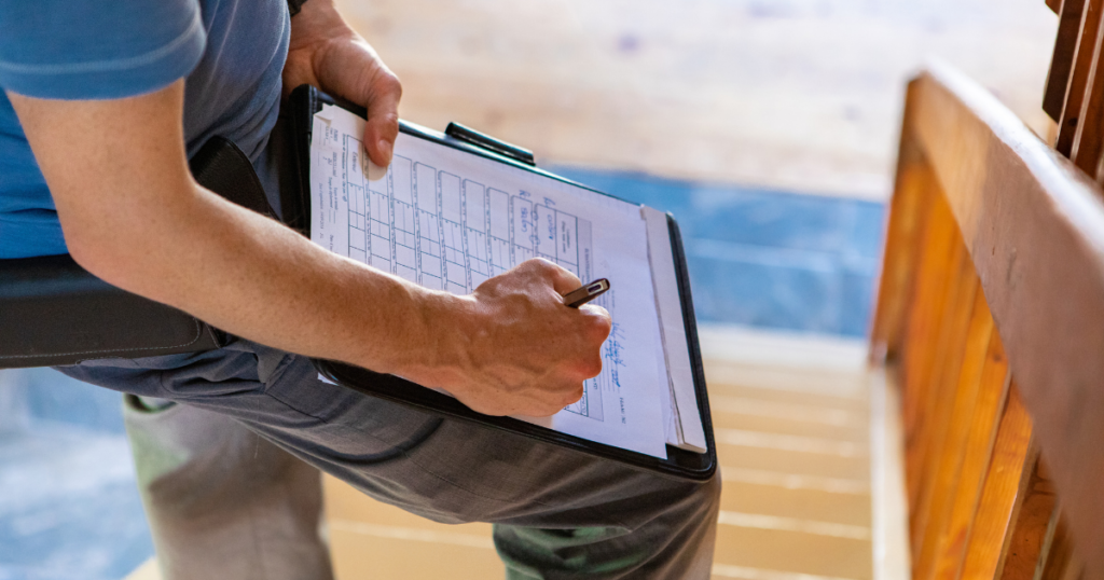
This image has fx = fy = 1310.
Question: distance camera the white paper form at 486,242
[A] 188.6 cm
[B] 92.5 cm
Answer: [B]

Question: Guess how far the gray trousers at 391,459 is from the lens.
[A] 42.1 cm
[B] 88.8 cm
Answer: [B]

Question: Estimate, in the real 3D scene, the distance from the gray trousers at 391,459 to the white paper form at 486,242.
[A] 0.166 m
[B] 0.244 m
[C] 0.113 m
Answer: [A]

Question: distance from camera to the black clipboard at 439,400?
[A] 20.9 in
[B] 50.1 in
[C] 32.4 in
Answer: [C]

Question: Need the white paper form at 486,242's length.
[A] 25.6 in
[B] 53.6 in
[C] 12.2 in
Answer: [C]

